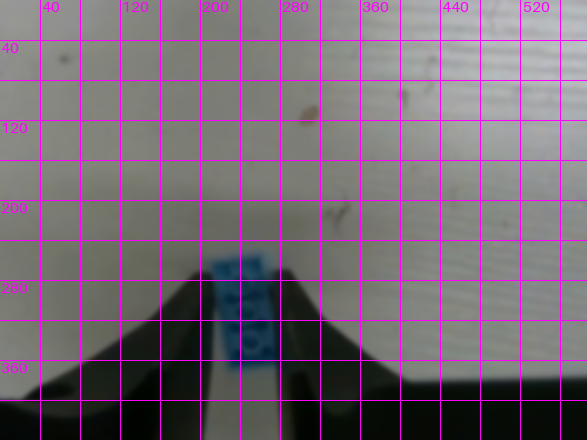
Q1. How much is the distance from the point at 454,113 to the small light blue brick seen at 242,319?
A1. It comes to 7.6 centimeters.

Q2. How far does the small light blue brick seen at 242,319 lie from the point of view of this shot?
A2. The depth is 14.8 centimeters.

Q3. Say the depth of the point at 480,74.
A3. 14.3 centimeters or so.

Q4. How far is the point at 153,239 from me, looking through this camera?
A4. Close to 15.5 centimeters.

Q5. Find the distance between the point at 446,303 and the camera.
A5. It's 15.0 centimeters away.

